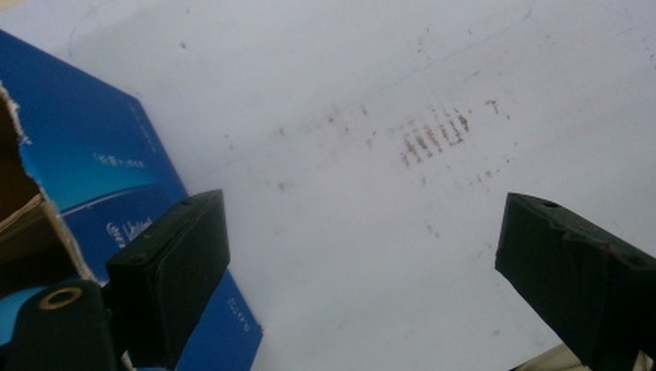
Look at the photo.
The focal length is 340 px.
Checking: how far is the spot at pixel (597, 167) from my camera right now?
325 mm.

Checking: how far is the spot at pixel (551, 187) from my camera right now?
324 mm.

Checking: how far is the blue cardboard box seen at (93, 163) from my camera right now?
186 mm.

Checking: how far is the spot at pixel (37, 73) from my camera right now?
178 mm.

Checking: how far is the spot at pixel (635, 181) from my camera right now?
328 mm.

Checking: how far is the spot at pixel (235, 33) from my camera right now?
307 mm.

